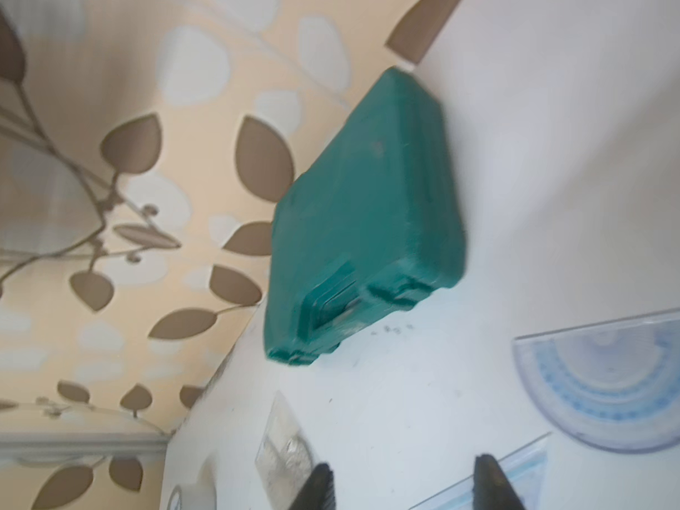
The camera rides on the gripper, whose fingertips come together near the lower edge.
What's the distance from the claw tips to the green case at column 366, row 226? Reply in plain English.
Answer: 21.7 centimetres.
